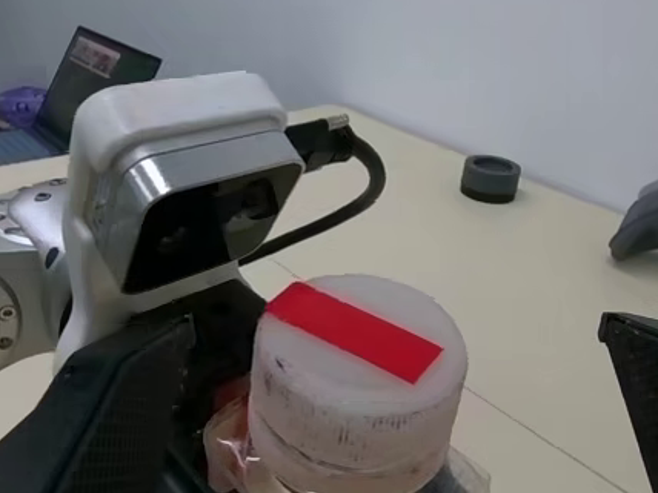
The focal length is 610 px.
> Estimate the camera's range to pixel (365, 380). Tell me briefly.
93 millimetres.
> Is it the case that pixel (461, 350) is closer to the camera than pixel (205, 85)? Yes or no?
yes
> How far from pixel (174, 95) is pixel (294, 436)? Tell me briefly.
About 68 millimetres apart.
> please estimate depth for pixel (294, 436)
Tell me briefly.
It's about 94 millimetres away.
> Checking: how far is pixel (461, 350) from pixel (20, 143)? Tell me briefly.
Around 1085 millimetres, point to point.
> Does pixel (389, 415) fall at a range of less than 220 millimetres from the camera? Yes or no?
yes
